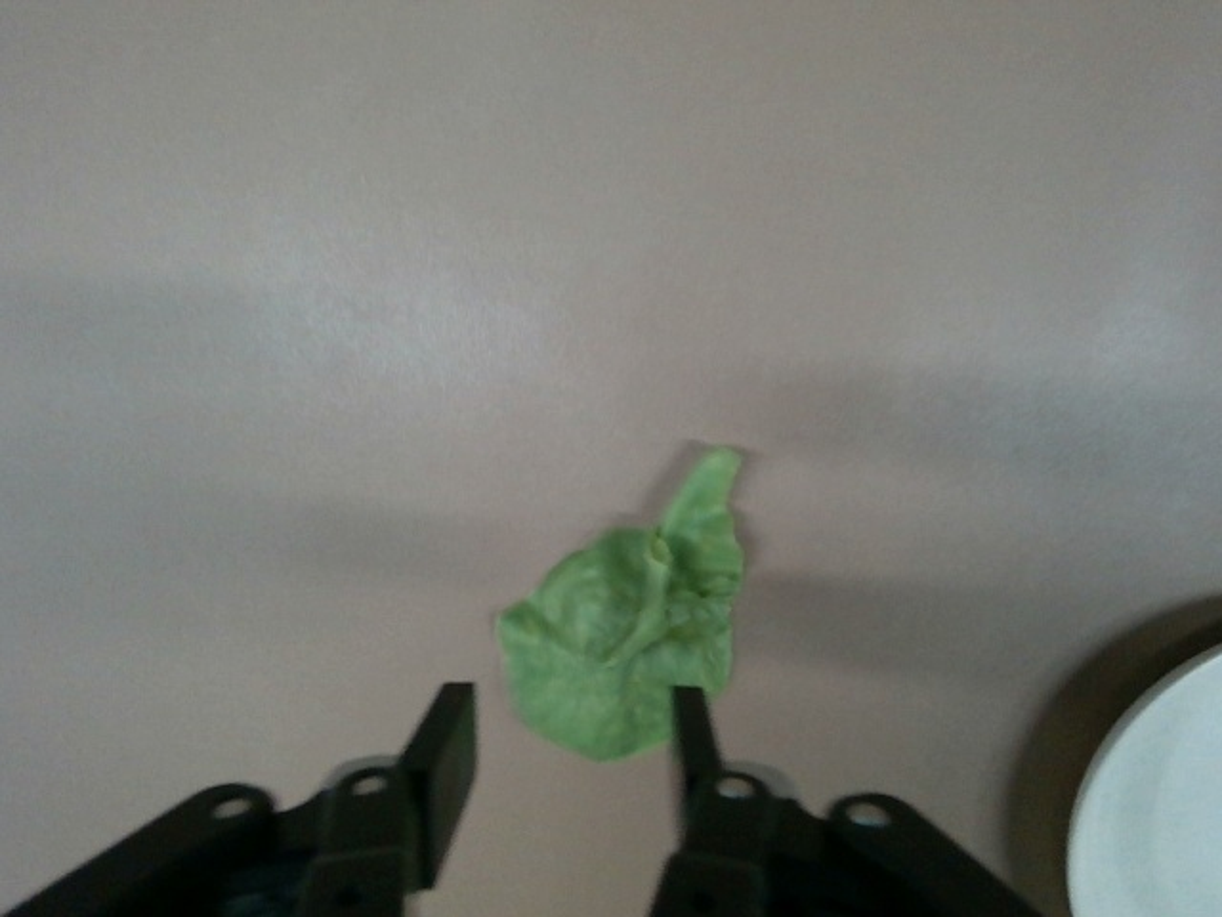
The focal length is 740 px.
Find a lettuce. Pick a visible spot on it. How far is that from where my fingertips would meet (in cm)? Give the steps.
Where the fingertips would meet: at (570, 746), depth ~ 16.4 cm
Lettuce: at (627, 635), depth ~ 30.5 cm
Ahead = object depth - fingertip depth = 30.5 - 16.4 = 14.1 cm
Right of the fingertips ~ 1.5 cm
Down from the fingertips ~ 0.7 cm
Total distance = sqrt(ahead**2 + right**2 + down**2) = sqrt(14.1**2 + 1.5**2 + 0.7**2) = 14.2 cm
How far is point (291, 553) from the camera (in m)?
0.317
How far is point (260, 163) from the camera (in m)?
0.296
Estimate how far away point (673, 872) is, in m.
0.090
